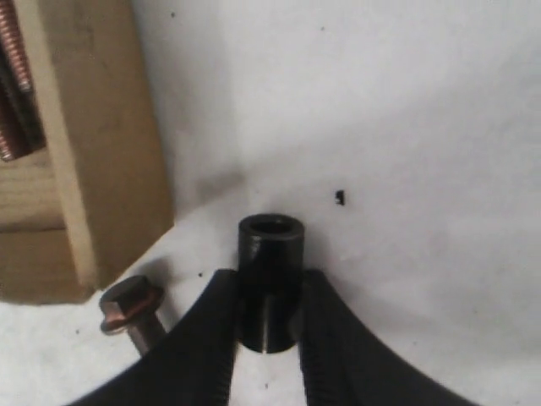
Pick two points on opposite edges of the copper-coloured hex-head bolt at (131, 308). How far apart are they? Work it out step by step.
Actual size: about 2.0 cm
Edge pixels: (130, 278), (133, 343)
Size in the image = sqrt((133 - 130)^2 + (343 - 278)^2) = 65 px
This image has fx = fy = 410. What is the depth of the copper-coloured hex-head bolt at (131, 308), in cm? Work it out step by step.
Depth = focal length * actual size / size in the image = 410 * 2.0 / 65 = 12.6 cm
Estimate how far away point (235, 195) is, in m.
0.122
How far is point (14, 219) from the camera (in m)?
0.140
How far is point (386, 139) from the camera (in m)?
0.108
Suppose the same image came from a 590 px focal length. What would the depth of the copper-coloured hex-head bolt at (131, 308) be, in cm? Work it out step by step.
Depth = focal length * actual size / size in the image = 590 * 2.0 / 65 = 18.2 cm
